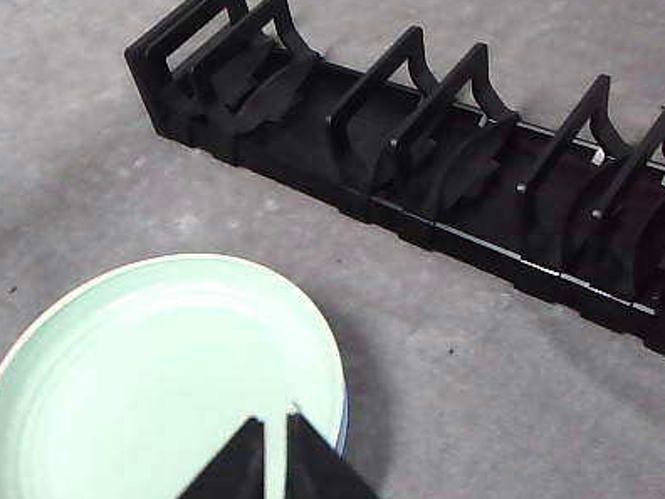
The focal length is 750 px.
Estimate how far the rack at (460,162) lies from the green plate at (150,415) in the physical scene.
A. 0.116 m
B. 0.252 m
B
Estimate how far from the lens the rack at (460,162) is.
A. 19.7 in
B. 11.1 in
A
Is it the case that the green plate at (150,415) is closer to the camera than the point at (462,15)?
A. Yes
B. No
A
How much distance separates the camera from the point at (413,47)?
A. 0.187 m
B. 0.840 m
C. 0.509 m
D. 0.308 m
C
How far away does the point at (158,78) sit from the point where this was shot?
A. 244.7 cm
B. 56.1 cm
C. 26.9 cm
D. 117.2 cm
B
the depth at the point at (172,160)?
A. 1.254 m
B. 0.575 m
B
